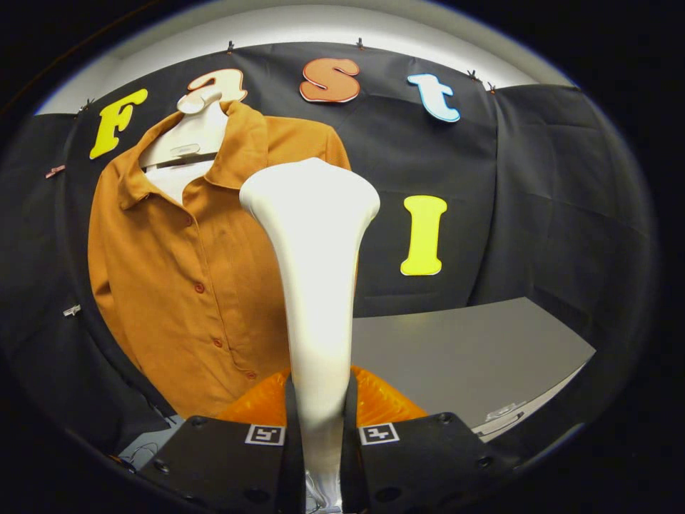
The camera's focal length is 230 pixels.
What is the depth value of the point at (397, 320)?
421 millimeters
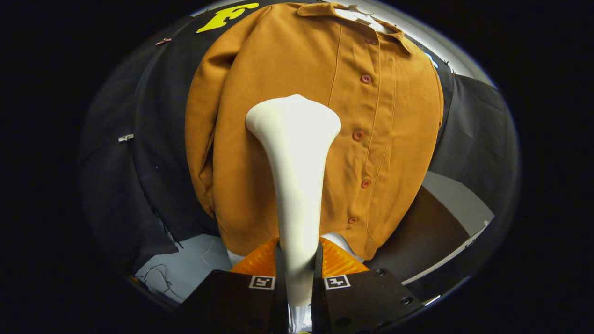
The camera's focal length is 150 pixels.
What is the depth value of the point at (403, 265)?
184 millimeters
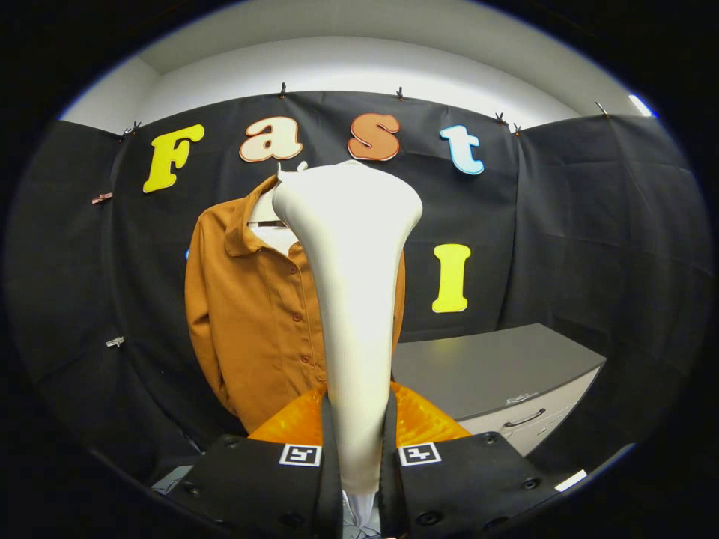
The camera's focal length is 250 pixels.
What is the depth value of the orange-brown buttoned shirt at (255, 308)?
415 millimeters
